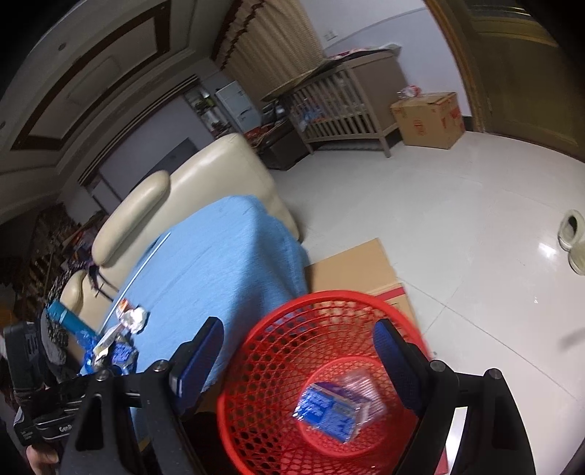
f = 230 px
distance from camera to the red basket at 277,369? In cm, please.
I'd estimate 30.0 cm.
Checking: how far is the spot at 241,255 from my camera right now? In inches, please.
13.4 in from the camera.
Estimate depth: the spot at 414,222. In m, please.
Approximately 1.022 m.
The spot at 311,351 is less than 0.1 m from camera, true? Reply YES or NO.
NO
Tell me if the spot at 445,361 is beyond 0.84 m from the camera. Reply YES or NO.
NO
